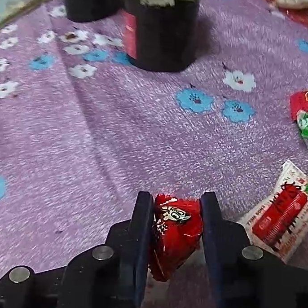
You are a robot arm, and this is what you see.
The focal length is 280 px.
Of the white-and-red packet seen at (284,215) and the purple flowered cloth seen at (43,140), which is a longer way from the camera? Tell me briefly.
The purple flowered cloth, by depth.

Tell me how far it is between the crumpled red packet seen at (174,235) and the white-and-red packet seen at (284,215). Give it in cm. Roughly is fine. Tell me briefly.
That's roughly 7cm.

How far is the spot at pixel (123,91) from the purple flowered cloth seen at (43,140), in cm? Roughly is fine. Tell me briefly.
I'd say 7cm.

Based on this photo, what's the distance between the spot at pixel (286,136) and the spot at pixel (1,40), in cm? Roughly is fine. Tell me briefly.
Close to 27cm.

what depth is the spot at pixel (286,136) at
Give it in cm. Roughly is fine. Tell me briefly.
Estimated at 18cm.

